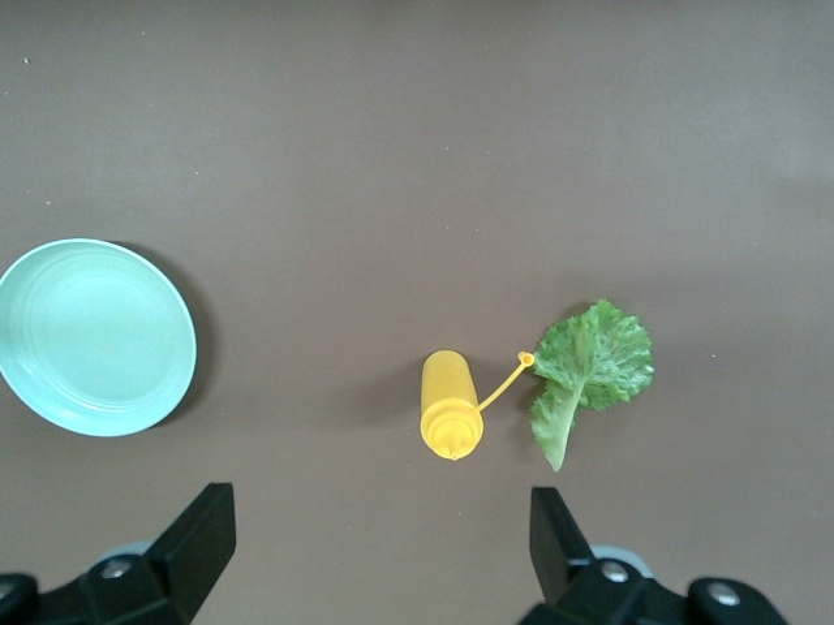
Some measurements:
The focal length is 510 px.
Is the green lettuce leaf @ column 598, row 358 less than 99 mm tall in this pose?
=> yes
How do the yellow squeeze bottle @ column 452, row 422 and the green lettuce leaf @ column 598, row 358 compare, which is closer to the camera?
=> the yellow squeeze bottle
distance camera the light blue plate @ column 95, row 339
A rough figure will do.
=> 506 mm
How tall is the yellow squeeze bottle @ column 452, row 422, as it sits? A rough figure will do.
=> 157 mm
